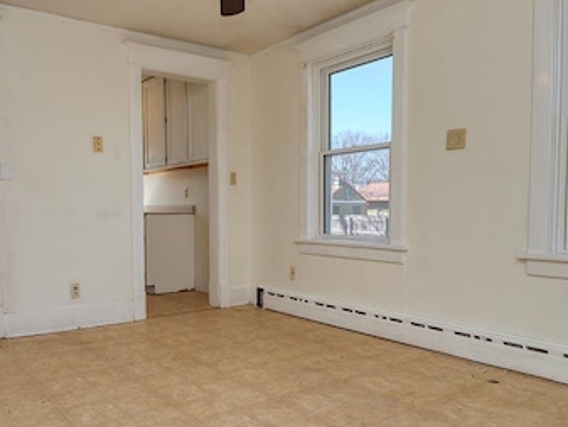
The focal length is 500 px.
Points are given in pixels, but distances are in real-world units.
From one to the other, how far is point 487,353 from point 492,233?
72 cm

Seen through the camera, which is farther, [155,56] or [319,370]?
[155,56]

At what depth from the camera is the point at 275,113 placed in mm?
4651

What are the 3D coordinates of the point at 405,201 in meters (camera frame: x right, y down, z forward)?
(0.81, -0.07, 3.63)

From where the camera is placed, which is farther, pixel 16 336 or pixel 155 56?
pixel 155 56

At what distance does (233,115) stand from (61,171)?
1.74 meters

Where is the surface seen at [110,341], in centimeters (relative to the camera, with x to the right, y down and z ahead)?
(-125, 92, 339)

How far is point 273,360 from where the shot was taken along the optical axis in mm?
3090

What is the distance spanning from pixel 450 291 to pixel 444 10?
1.78m

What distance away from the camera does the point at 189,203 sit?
5.80 meters

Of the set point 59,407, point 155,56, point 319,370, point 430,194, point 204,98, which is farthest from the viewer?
point 204,98

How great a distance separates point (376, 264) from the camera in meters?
3.81

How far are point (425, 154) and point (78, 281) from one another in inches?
107

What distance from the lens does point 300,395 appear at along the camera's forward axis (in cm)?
251

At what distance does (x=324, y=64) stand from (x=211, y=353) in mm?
2526

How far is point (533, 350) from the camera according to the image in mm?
2961

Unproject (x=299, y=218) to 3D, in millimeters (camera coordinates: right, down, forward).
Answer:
(105, 55, 4420)

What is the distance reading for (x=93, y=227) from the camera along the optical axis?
3868 millimetres

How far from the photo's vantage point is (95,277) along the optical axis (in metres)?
3.86

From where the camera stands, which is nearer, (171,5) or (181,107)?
(171,5)

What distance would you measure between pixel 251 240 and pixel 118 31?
7.23 feet

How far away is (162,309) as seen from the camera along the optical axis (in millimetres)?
4534

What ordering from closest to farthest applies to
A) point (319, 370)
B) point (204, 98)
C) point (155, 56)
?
point (319, 370) → point (155, 56) → point (204, 98)
